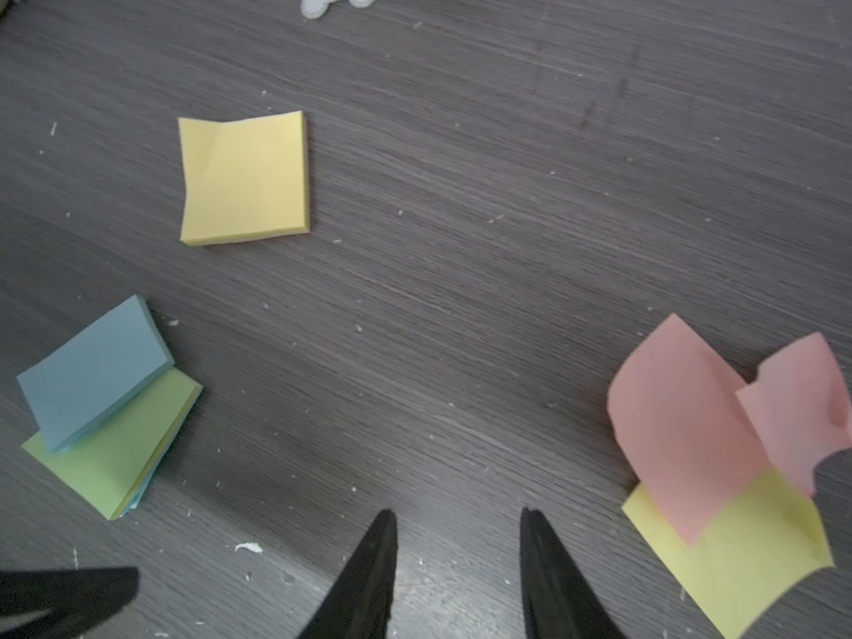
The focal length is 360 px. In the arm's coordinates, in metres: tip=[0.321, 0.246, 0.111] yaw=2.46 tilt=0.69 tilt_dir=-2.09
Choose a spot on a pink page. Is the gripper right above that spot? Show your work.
Pink page: pixel (683, 431)
Going straight down, the gripper lands at: (491, 466)
Error right in the image ≈ 0.094 m
Error up in the image ≈ 0.018 m
Image right, in the arm's axes = (cos(yaw), sin(yaw)) = (cos(2.46), sin(2.46)) = (-0.777, 0.630)
Image up, in the arm's axes = (-sin(yaw), cos(yaw)) = (-0.630, -0.777)
Move = error right × image right + error up × image up = 0.094 × (-0.777, 0.630) + 0.018 × (-0.630, -0.777) = (-0.084, 0.045) m
Goal = tip + move = (0.321, 0.246) + (-0.084, 0.045) = (0.237, 0.291) m
Length of the move = √((-0.084)² + 0.045²) = 0.095 m
Lined up (within 0.02 m)? 0.095 ≥ 0.02, so no
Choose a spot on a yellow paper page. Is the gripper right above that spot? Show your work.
Yellow paper page: pixel (762, 544)
Going straight down, the gripper lands at: (491, 466)
Error right in the image ≈ 0.125 m
Error up in the image ≈ -0.029 m
Image right, in the arm's axes = (cos(yaw), sin(yaw)) = (cos(2.46), sin(2.46)) = (-0.777, 0.630)
Image up, in the arm's axes = (-sin(yaw), cos(yaw)) = (-0.630, -0.777)
Move = error right × image right + error up × image up = 0.125 × (-0.777, 0.630) + (-0.029) × (-0.630, -0.777) = (-0.079, 0.101) m
Goal = tip + move = (0.321, 0.246) + (-0.079, 0.101) = (0.242, 0.347) m
Length of the move = √((-0.079)² + 0.101²) = 0.128 m
Lined up (within 0.02 m)? 0.128 ≥ 0.02, so no
